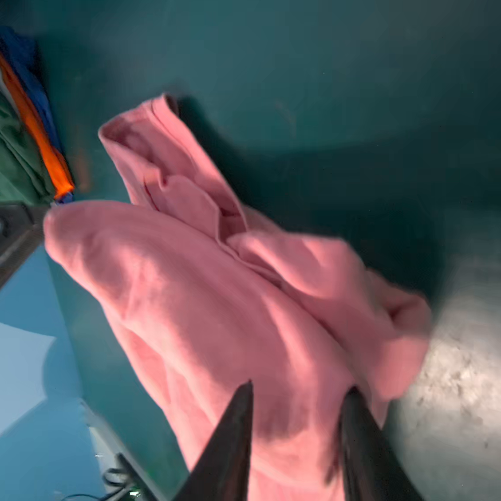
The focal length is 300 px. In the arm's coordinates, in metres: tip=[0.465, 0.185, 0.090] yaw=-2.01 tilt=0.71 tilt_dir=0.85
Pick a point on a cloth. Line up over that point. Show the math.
Cloth: pixel (232, 283)
Spot straight below the gripper: (287, 404)
Error right in the picture ≈ -0.043 m
Error up in the picture ≈ 0.021 m
Picture right, in the arm's axes = (cos(yaw), sin(yaw)) = (cos(-2.01), sin(-2.01)) = (-0.425, -0.905)
Picture up, in the arm's axes = (-sin(yaw), cos(yaw)) = (0.905, -0.425)
Move = error right × picture right + error up × picture up = -0.043 × (-0.425, -0.905) + 0.021 × (0.905, -0.425) = (0.037, 0.030) m
Goal = tip + move = (0.465, 0.185) + (0.037, 0.030) = (0.502, 0.215) m
Distance to move = √(0.037² + 0.030²) = 0.048 m
Lined up to begin with (within 0.02 m)? 0.048 ≥ 0.02, so no
